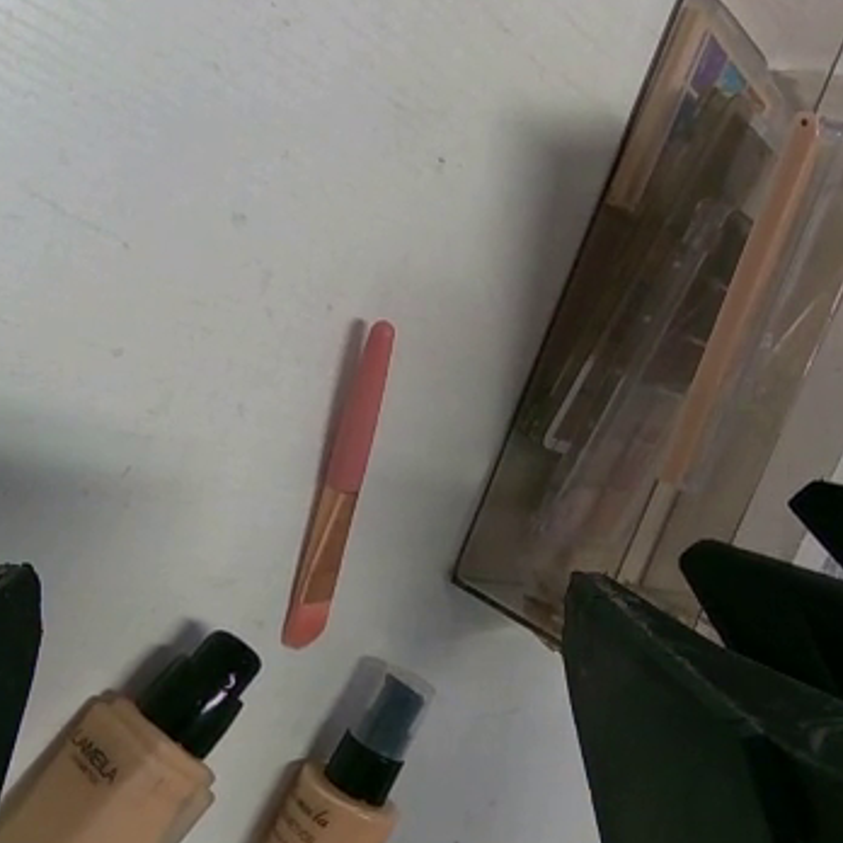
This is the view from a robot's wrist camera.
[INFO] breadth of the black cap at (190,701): 30 mm
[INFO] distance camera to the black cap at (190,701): 250 mm
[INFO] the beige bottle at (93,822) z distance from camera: 235 mm
